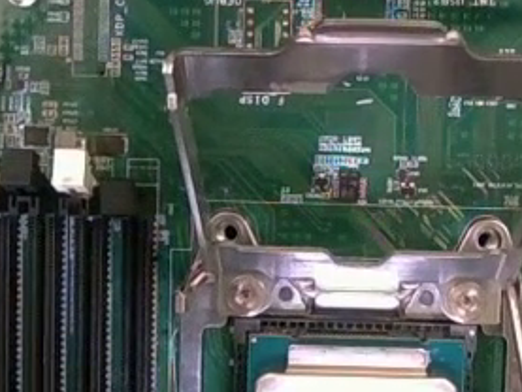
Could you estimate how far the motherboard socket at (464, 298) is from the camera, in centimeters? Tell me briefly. The motherboard socket at (464, 298) lies at roughly 15.2 cm from the camera.
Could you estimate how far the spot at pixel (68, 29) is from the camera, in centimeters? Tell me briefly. The spot at pixel (68, 29) lies at roughly 16.6 cm from the camera.
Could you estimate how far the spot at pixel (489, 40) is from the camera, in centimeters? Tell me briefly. The spot at pixel (489, 40) lies at roughly 15.7 cm from the camera.
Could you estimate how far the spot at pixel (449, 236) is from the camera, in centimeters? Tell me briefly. The spot at pixel (449, 236) lies at roughly 15.8 cm from the camera.
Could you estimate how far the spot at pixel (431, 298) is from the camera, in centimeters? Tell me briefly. The spot at pixel (431, 298) lies at roughly 15.3 cm from the camera.
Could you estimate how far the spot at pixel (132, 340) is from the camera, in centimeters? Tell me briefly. The spot at pixel (132, 340) lies at roughly 16.3 cm from the camera.
